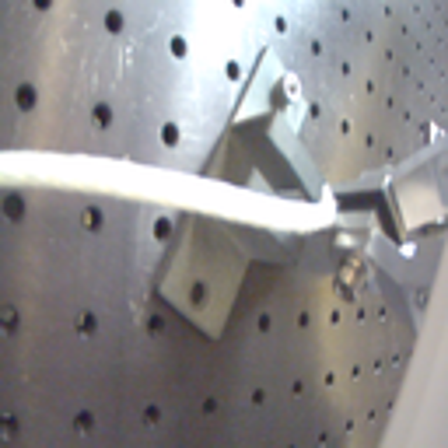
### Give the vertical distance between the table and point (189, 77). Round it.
It's 0 inches up.

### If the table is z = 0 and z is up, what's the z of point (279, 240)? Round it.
It's 1 inch up.

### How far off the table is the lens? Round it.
It's 4 inches up.

